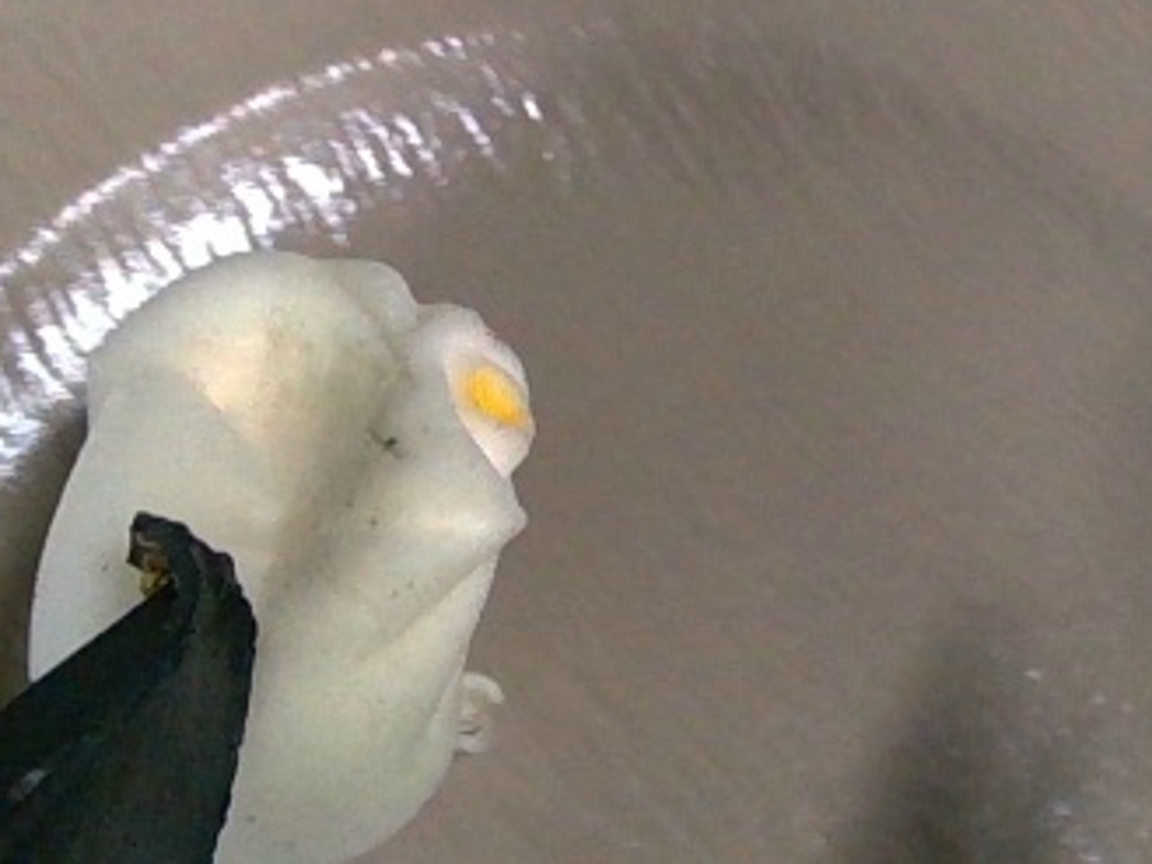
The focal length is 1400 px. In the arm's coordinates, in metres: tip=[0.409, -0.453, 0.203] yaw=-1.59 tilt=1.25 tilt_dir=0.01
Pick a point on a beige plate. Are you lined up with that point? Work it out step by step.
Beige plate: at (1027, 348)
Going straight down, the gripper lands at: (814, 853)
Gap right in the picture ≈ 0.027 m
Gap up in the picture ≈ 0.056 m
Picture right, in the arm's axes = (cos(yaw), sin(yaw)) = (cos(-1.59), sin(-1.59)) = (-0.019, -1.000)
Picture up, in the arm's axes = (-sin(yaw), cos(yaw)) = (1.000, -0.019)
Move = gap right · picture right + gap up · picture up = 0.027 · (-0.019, -1.000) + 0.056 · (1.000, -0.019) = (0.055, -0.028) m
New position = tip + move = (0.409, -0.453) + (0.055, -0.028) = (0.464, -0.481) m
Length of the move = √(0.055² + (-0.028)²) = 0.062 m
Lined up (within 0.02 m)? 0.062 ≥ 0.02, so no
